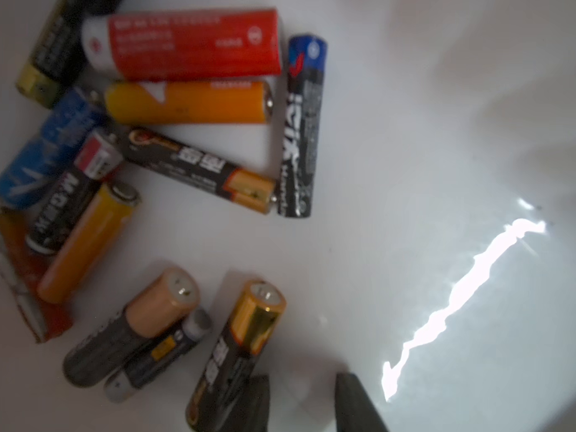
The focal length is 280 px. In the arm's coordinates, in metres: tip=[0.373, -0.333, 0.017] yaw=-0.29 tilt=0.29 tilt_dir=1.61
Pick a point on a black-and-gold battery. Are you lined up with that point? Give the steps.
Black-and-gold battery: at (234, 356)
Where the gripper would land: (301, 376)
Gap right in the image ≈ -0.018 m
Gap up in the image ≈ 0.019 m
Image right, in the arm's axes = (cos(yaw), sin(yaw)) = (cos(-0.29), sin(-0.29)) = (0.958, -0.286)
Image up, in the arm's axes = (-sin(yaw), cos(yaw)) = (0.286, 0.958)
Move = gap right * image right + gap up * image up = -0.018 * (0.958, -0.286) + 0.019 * (0.286, 0.958) = (-0.012, 0.023) m
Goal = tip + move = (0.373, -0.333) + (-0.012, 0.023) = (0.361, -0.310) m
Length of the move = sqrt((-0.012)^2 + 0.023^2) = 0.026 m
Lined up (within 0.02 m)? 0.026 >= 0.02, so no
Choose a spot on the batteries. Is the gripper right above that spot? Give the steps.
Batteries: at (194, 102)
Where the gripper would land: (301, 376)
Gap right in the image ≈ -0.027 m
Gap up in the image ≈ 0.086 m
Image right, in the arm's axes = (cos(yaw), sin(yaw)) = (cos(-0.29), sin(-0.29)) = (0.958, -0.286)
Image up, in the arm's axes = (-sin(yaw), cos(yaw)) = (0.286, 0.958)
Move = gap right * image right + gap up * image up = -0.027 * (0.958, -0.286) + 0.086 * (0.286, 0.958) = (-0.001, 0.090) m
Goal = tip + move = (0.373, -0.333) + (-0.001, 0.090) = (0.372, -0.243) m
Length of the move = sqrt((-0.001)^2 + 0.090^2) = 0.090 m
Lined up (within 0.02 m)? 0.090 >= 0.02, so no
